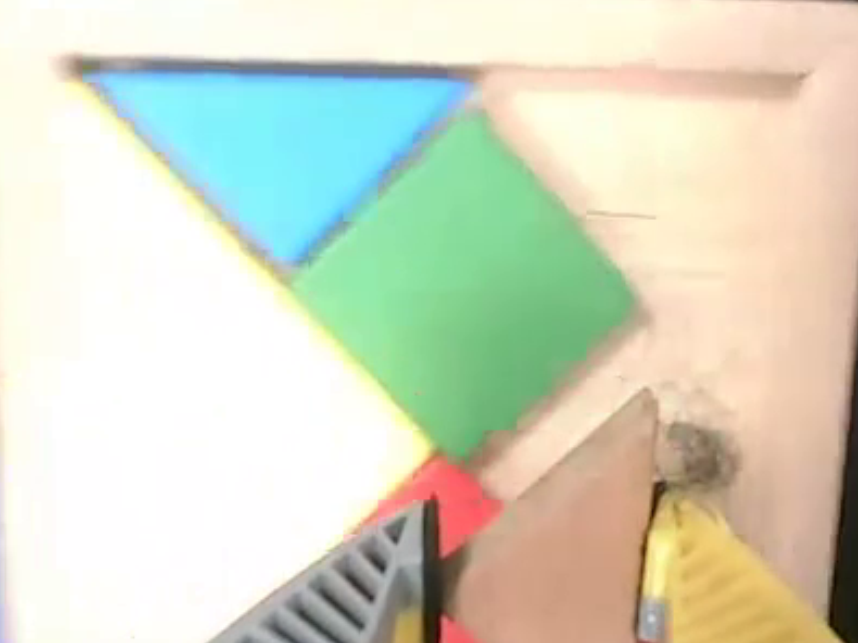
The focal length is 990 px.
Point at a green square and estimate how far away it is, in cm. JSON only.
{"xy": [463, 307], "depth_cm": 13.7}
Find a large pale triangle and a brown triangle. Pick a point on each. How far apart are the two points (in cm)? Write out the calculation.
Large pale triangle: at (150, 439), depth ~ 13.6 cm
Brown triangle: at (561, 591), depth ~ 11.8 cm
Gap in the image plane ~ 5.8 cm
Depth gap = 13.6 - 11.8 = 1.8 cm
Straight-line distance = sqrt(gap in the image plane**2 + depth gap**2) = sqrt(5.8**2 + 1.8**2) = 6.1 cm
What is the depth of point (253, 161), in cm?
13.2
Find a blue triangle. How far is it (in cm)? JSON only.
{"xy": [276, 146], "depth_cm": 13.2}
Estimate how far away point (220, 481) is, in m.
0.138
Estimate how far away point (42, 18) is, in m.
0.126
